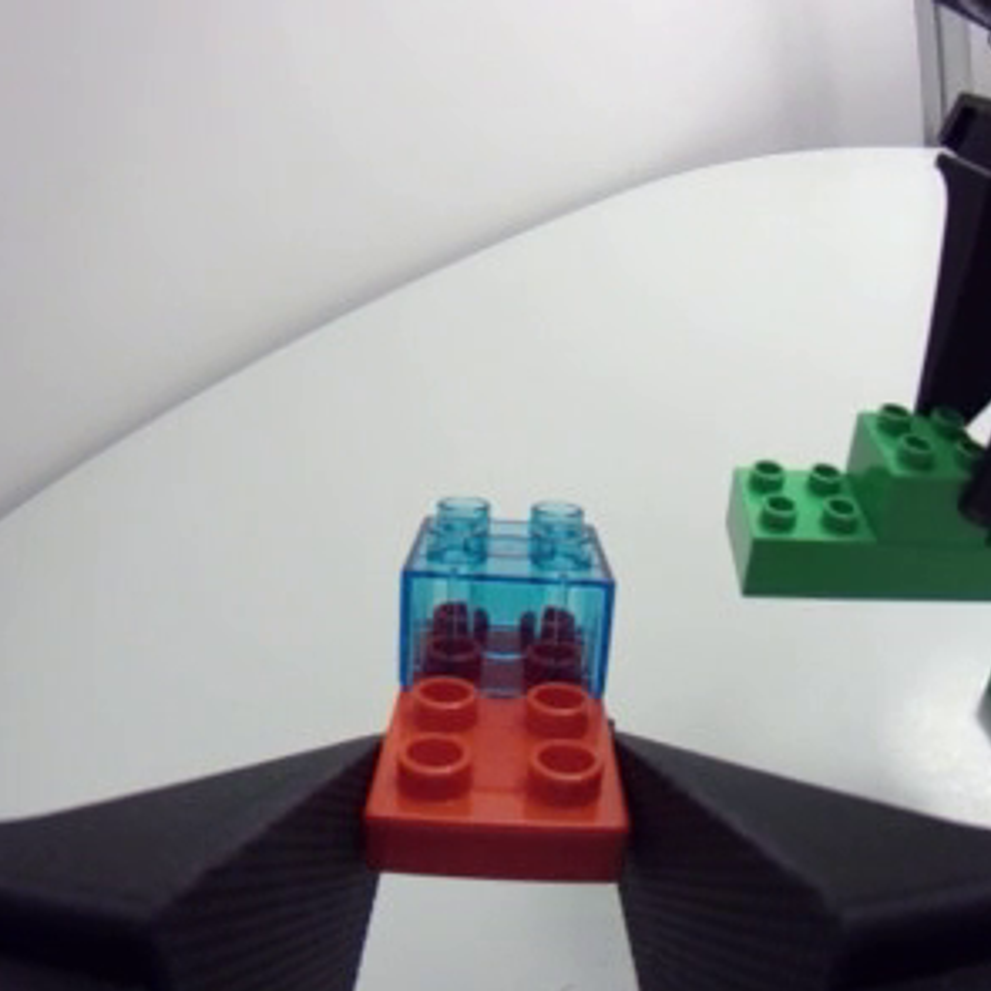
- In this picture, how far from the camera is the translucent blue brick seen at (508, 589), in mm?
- 111 millimeters.
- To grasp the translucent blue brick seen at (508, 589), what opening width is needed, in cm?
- 3.1 centimeters.
